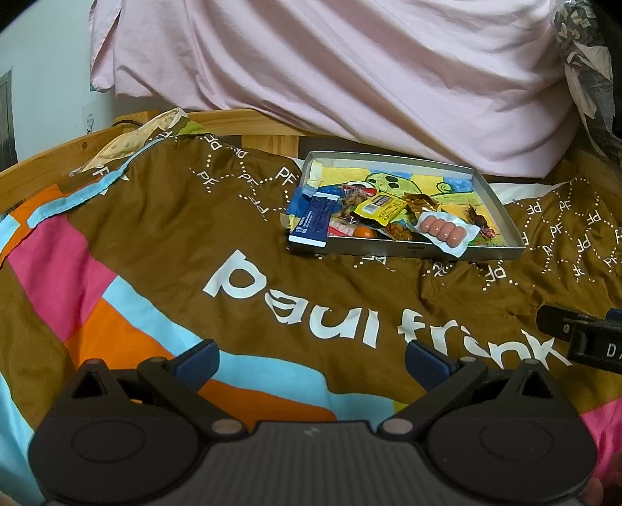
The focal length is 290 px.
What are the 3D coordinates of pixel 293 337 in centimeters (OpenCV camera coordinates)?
(-1.5, 7.1, 23.5)

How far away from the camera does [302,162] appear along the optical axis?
545 millimetres

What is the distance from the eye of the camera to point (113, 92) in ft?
1.767

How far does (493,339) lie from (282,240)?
294 millimetres

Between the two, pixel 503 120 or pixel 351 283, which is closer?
pixel 351 283

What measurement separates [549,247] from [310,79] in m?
0.522

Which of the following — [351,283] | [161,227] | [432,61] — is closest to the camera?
[161,227]

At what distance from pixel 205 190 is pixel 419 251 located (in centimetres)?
30.8

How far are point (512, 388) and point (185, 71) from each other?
700 millimetres

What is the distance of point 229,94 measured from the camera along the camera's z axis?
530 mm

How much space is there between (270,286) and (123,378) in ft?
0.719

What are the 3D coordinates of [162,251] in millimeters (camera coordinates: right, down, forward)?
(-148, -3, 263)

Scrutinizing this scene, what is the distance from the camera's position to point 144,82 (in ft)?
1.513

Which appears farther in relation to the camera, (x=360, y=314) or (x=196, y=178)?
(x=196, y=178)

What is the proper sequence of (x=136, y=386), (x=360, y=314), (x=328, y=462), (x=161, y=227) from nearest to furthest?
(x=328, y=462)
(x=136, y=386)
(x=360, y=314)
(x=161, y=227)

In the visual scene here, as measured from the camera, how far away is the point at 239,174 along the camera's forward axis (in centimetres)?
45.4

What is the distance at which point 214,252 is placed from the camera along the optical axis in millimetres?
282

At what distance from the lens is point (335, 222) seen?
0.417 m

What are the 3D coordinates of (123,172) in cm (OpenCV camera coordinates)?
(-23.1, -10.3, 29.7)

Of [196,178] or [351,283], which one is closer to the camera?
[351,283]

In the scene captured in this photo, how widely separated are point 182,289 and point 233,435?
20.8cm

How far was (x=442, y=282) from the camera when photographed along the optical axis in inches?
13.66

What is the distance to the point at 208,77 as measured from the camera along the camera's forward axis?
506mm
